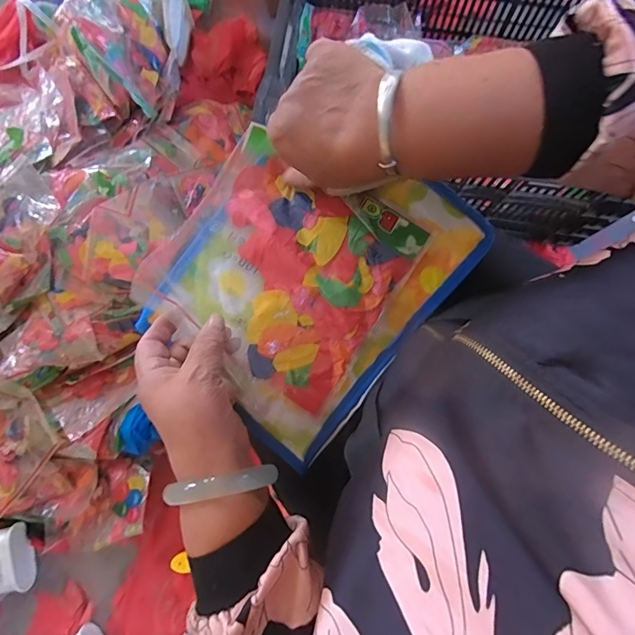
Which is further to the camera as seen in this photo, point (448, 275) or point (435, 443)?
point (448, 275)

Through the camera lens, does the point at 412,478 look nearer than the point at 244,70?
Yes

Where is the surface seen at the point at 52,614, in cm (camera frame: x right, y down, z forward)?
(-44.8, 50.2, 73.2)

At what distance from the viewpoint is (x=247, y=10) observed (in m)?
0.950

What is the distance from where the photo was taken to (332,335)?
1.212ft

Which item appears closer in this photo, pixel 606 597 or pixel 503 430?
pixel 606 597

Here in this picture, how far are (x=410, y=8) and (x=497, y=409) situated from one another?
2.897 ft

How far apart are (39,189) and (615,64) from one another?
86.1 cm

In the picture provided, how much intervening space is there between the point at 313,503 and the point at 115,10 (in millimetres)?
877

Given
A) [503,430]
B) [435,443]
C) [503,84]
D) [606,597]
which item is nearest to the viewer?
[606,597]

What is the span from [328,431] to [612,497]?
230 mm

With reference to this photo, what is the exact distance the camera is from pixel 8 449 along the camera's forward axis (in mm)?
710

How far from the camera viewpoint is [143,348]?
12.85 inches

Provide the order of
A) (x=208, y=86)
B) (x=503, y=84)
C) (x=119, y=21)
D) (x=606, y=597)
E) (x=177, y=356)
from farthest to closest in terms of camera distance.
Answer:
(x=208, y=86) > (x=119, y=21) > (x=177, y=356) > (x=503, y=84) > (x=606, y=597)

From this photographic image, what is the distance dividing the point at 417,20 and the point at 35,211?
2.584ft

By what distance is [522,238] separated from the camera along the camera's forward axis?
84.4cm

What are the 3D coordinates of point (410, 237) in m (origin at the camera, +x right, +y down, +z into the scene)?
(0.078, -0.067, 0.362)

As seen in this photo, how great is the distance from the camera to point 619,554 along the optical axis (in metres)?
0.139

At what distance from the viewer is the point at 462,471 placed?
0.647 feet

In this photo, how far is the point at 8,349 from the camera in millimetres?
717

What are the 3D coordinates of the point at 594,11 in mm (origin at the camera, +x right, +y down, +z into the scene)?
(151, -167, 236)

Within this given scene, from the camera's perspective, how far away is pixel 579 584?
0.445ft

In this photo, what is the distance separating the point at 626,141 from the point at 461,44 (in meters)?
0.773
